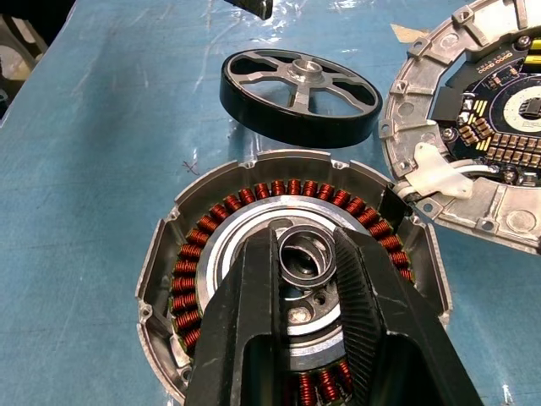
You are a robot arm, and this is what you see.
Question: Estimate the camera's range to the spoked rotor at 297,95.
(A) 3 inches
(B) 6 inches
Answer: B

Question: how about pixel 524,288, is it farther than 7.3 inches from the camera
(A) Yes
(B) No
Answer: B

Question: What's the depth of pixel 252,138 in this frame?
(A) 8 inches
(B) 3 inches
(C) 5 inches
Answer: A

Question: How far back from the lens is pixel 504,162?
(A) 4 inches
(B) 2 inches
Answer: A

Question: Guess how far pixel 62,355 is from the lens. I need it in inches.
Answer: 5 inches.

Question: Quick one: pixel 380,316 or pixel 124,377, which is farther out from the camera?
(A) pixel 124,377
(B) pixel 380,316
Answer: A

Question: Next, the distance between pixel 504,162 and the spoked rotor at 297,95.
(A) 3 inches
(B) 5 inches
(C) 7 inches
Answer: A

